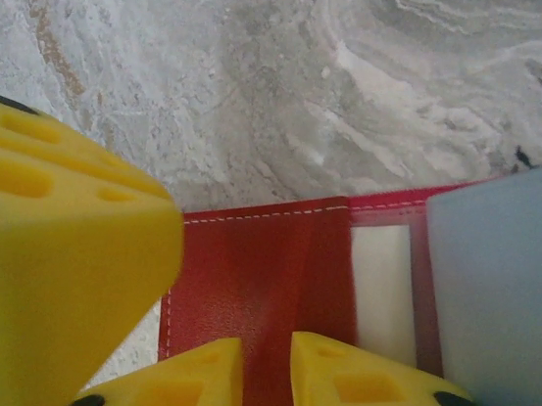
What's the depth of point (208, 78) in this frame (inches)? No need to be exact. 5 in
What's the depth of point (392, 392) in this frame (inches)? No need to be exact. 3 in
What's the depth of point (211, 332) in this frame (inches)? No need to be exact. 4 in
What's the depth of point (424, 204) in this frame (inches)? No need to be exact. 3 in
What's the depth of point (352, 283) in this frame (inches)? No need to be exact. 4 in
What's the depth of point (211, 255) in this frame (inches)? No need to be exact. 4 in
